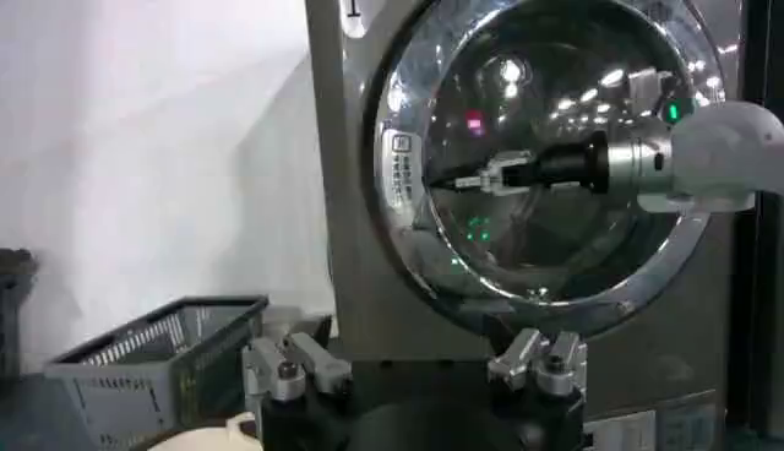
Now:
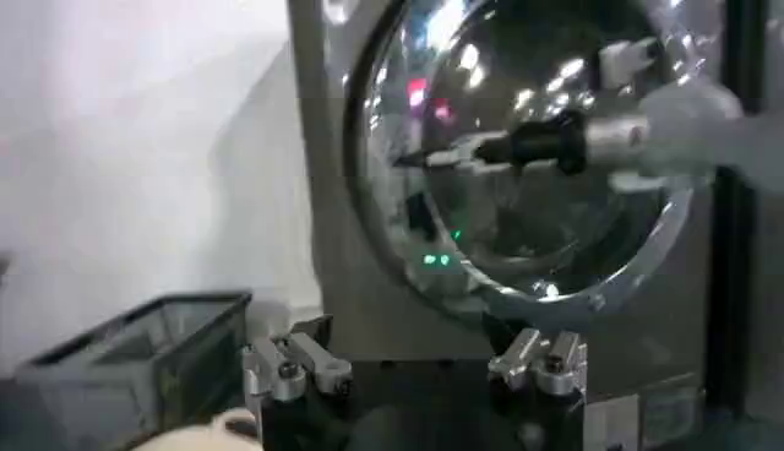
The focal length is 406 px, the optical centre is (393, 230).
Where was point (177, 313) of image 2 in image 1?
[195, 316]
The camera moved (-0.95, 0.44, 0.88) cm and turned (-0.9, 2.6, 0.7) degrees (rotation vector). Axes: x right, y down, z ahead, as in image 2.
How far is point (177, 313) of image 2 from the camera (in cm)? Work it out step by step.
Same point in image 1: (195, 316)
Lens distortion: small
Without the rotation = (195, 316) rotated by (0.9, -2.6, -0.7) degrees = (173, 314)
Parallax in x = 173 − 177 = -4 px, too small to triangulate
Estimated depth ≈ 86.7 cm
